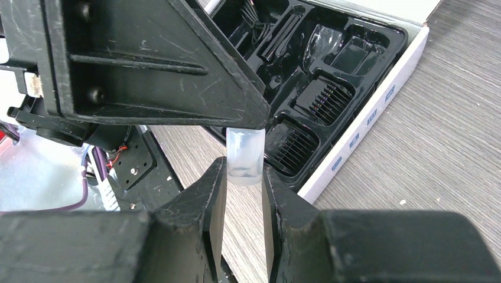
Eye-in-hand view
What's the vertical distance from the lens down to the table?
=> About 28.9 centimetres
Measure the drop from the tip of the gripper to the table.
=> About 15.6 centimetres
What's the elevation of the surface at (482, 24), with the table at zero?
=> About 0.0 centimetres
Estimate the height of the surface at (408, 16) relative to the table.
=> About 6.1 centimetres
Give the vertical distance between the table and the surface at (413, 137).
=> About 0.0 centimetres
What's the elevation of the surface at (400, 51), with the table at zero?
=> About 5.6 centimetres
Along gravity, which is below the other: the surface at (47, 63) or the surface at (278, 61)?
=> The surface at (278, 61)
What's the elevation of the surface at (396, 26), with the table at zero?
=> About 5.5 centimetres
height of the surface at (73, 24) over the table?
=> About 25.1 centimetres
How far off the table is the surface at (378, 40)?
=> About 4.8 centimetres
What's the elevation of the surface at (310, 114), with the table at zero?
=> About 4.9 centimetres
